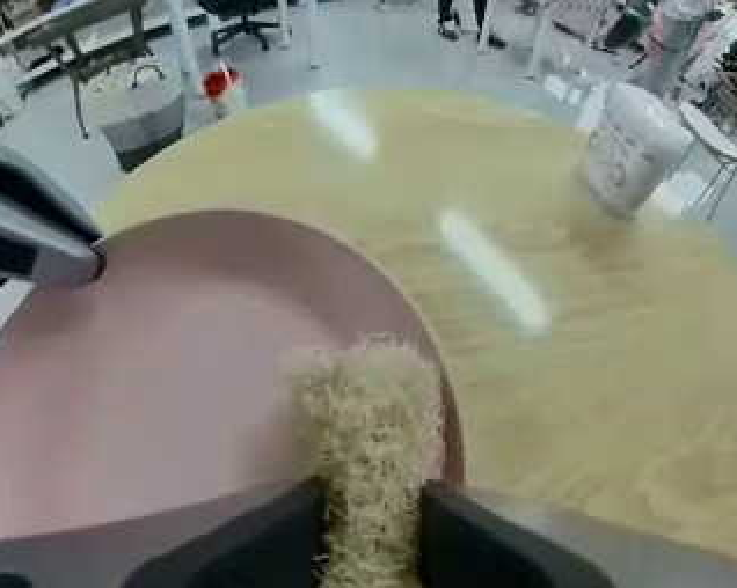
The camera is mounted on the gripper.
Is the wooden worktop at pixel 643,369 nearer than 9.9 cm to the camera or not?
No.
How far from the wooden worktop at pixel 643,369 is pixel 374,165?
22.8 cm.
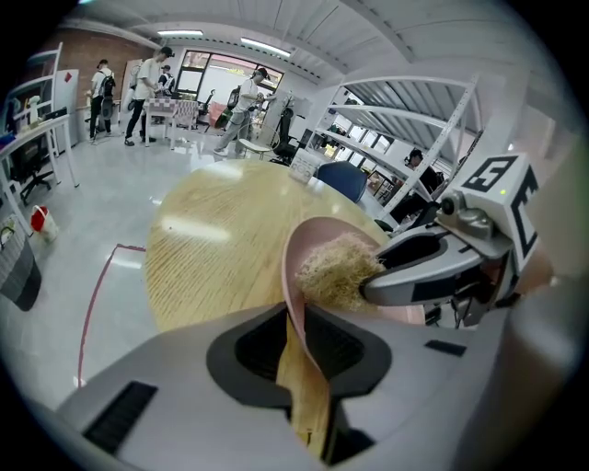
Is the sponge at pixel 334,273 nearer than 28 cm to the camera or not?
Yes.
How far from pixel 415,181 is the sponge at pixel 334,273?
104.6 cm.
